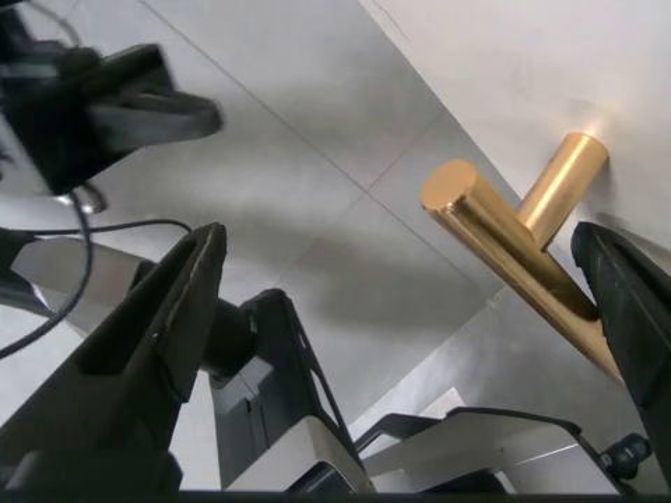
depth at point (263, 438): 17 inches
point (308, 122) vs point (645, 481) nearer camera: Point (645, 481)
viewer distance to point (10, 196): 22 inches
